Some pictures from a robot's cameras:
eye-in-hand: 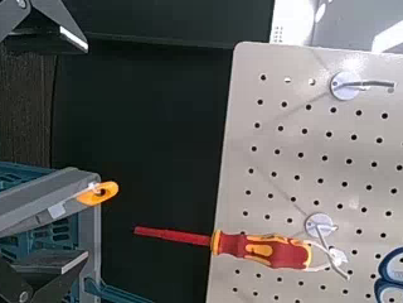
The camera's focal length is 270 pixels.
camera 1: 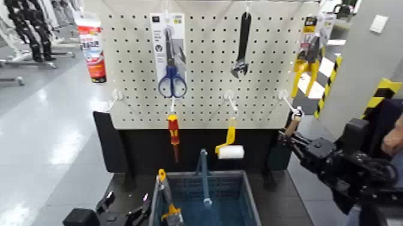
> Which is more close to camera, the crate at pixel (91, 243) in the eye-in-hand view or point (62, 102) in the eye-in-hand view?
The crate at pixel (91, 243) in the eye-in-hand view.
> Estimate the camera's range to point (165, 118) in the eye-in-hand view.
Around 390 mm.
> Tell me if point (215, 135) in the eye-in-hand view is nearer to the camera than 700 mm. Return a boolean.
True
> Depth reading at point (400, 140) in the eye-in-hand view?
Around 306 mm.
